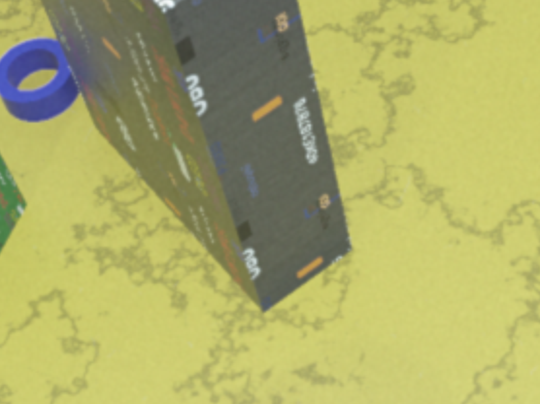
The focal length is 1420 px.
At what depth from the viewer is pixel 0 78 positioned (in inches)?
32.54

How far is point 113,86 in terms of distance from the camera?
70.4 cm

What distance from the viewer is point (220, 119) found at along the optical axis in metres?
0.606

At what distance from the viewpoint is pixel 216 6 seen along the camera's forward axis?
1.839ft

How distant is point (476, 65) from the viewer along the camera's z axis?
79.6 cm

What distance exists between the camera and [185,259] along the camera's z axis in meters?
0.754

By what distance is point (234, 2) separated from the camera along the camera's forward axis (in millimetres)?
565

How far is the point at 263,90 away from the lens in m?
0.611
